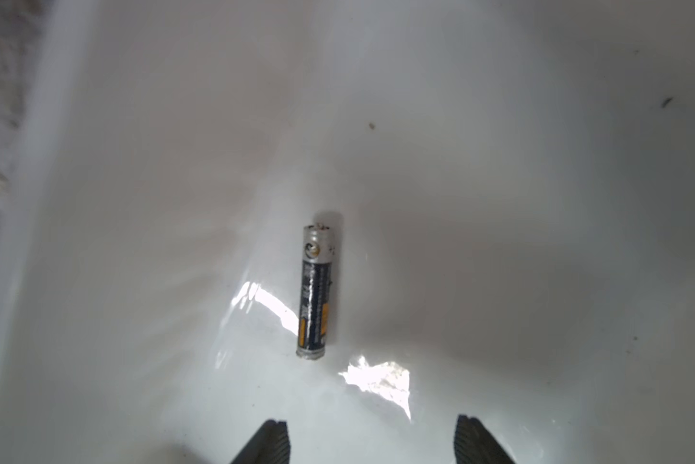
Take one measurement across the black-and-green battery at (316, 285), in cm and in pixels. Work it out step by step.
Actual size: about 4.6 cm
Edge pixels: (312, 359), (320, 224)
Size in the image = sqrt((320 - 312)^2 + (359 - 224)^2) = 135 px
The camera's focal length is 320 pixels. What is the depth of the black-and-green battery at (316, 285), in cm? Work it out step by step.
Depth = focal length * actual size / size in the image = 320 * 4.6 / 135 = 10.9 cm
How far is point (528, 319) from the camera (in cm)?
11.2
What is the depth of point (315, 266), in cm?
11.0
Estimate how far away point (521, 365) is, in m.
0.116
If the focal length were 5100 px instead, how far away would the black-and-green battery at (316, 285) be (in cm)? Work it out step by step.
Depth = focal length * actual size / size in the image = 5100 * 4.6 / 135 = 173.8 cm
